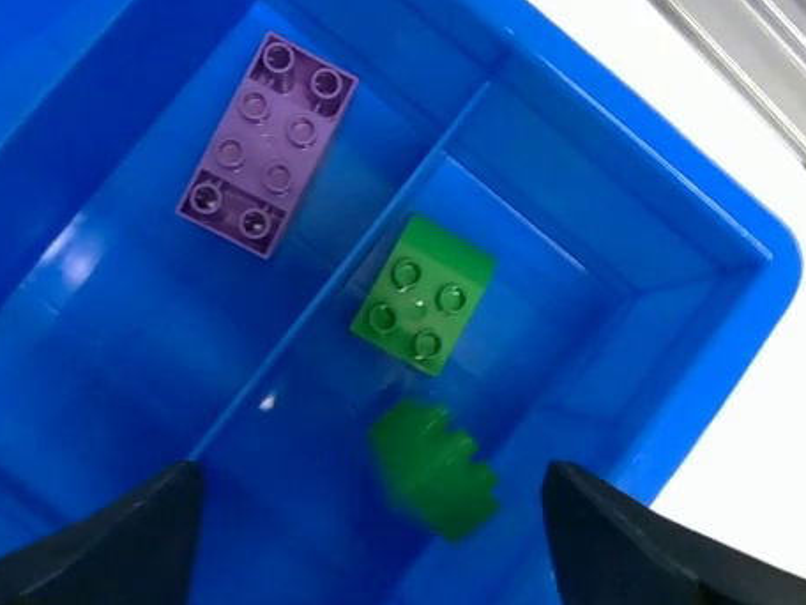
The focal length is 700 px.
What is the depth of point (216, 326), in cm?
22.8
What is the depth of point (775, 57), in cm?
27.1
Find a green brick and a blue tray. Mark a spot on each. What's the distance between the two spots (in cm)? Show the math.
Green brick: pixel (426, 294), depth ≈ 21.4 cm
Blue tray: pixel (29, 335), depth ≈ 22.2 cm
Gap in the image plane ≈ 12.7 cm
Depth gap = 22.2 - 21.4 = 0.8 cm
Total distance = √(gap in the image plane² + depth gap²) = √(12.7² + 0.8²) = 12.7 cm
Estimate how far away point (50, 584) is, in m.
0.082
